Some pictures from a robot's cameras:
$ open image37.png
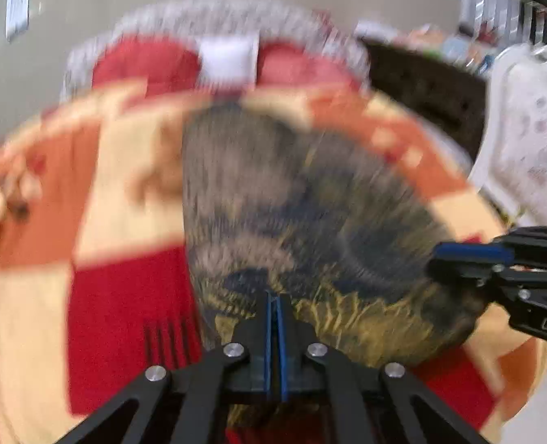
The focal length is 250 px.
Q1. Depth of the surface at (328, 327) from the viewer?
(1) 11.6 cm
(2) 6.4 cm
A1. (1)

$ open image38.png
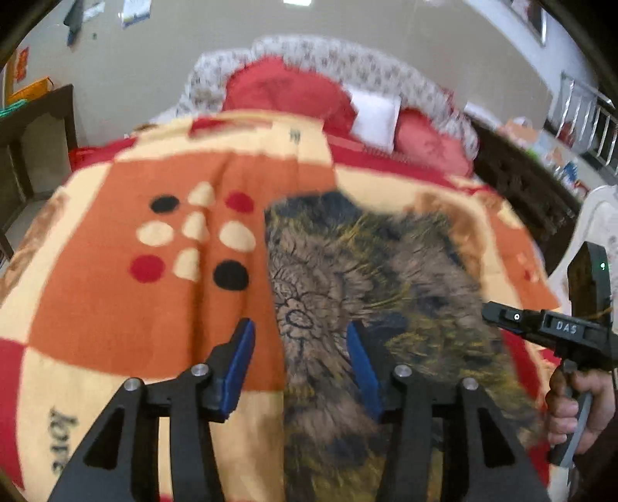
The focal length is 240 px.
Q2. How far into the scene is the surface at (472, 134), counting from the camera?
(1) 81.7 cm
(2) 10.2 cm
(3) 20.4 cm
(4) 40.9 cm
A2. (1)

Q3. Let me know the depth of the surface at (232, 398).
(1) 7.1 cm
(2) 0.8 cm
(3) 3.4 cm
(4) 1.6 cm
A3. (1)

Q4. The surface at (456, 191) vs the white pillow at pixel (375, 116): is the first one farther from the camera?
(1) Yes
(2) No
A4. (2)

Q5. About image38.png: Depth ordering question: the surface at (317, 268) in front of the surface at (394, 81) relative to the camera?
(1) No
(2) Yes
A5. (2)

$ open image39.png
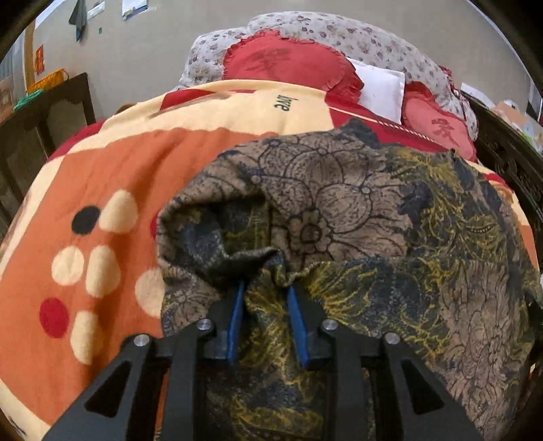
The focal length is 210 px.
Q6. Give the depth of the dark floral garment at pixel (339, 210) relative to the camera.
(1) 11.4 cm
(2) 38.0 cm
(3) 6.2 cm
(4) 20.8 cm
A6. (1)

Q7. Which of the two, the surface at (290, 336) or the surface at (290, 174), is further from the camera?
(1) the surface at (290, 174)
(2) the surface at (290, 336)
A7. (1)

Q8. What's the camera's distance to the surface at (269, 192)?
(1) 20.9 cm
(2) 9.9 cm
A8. (2)

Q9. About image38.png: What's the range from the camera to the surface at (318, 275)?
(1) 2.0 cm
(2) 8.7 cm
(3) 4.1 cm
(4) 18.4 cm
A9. (4)

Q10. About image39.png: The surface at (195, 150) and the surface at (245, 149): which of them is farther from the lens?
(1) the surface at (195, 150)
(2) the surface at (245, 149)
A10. (1)

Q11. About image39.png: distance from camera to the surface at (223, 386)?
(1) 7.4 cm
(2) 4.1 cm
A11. (1)

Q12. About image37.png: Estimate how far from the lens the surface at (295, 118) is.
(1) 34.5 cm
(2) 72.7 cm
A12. (1)

